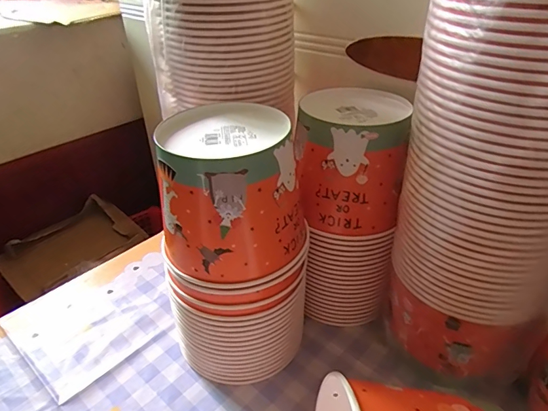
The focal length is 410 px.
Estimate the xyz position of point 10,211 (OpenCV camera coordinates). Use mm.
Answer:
(-653, 15, 1016)

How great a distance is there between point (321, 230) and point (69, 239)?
80.3 cm

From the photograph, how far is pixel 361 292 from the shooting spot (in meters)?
0.544

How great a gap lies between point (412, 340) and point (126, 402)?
0.340m

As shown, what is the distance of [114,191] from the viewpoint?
117.1 cm

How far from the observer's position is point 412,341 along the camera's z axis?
18.85 inches

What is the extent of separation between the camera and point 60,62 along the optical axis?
3.070 feet

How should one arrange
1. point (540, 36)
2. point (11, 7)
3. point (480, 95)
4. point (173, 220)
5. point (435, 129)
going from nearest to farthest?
point (540, 36) → point (480, 95) → point (435, 129) → point (173, 220) → point (11, 7)

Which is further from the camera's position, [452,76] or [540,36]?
[452,76]

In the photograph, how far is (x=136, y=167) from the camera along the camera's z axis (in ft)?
3.850

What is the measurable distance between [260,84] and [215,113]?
8.8 centimetres

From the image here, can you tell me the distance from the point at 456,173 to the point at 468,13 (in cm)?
12.0

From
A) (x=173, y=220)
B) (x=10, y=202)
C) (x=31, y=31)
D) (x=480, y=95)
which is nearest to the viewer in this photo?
(x=480, y=95)

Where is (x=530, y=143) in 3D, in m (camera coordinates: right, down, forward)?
(0.190, -0.046, 0.303)

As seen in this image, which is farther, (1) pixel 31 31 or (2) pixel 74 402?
(1) pixel 31 31

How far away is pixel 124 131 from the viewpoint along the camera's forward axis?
109.3 centimetres

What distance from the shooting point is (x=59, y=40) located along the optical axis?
0.879 metres

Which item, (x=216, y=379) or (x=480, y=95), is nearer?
(x=480, y=95)

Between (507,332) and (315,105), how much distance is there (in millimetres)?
322

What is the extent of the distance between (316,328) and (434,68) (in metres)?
0.365

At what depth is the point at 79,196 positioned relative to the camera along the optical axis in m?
1.118

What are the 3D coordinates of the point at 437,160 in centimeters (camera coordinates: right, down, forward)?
(14.0, -3.9, 35.1)

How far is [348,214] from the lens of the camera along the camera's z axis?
1.565 feet
